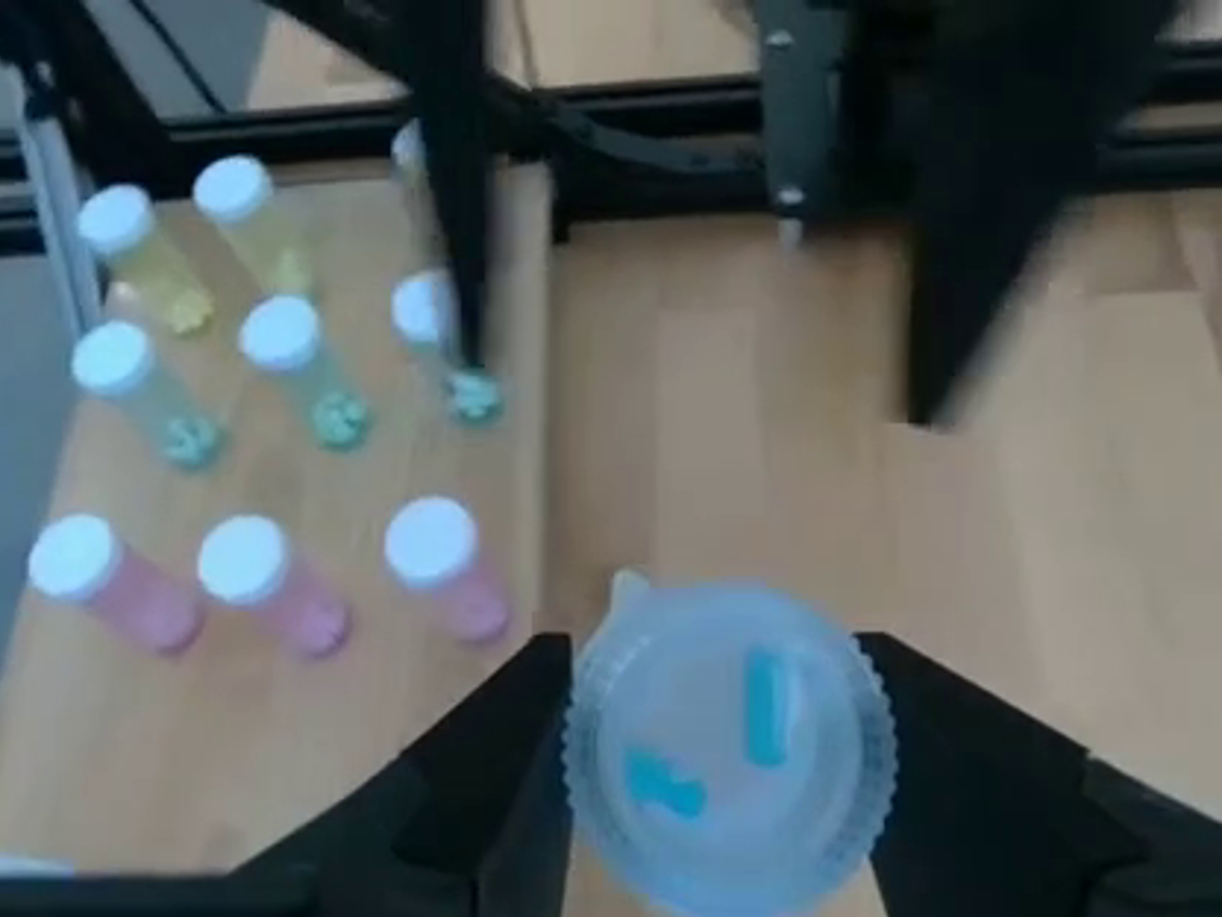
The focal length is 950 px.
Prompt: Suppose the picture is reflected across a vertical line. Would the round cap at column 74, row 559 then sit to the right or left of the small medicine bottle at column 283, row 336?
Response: right

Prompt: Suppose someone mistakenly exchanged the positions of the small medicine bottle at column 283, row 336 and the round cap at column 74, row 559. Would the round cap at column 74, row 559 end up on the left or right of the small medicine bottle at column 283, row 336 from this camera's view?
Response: right

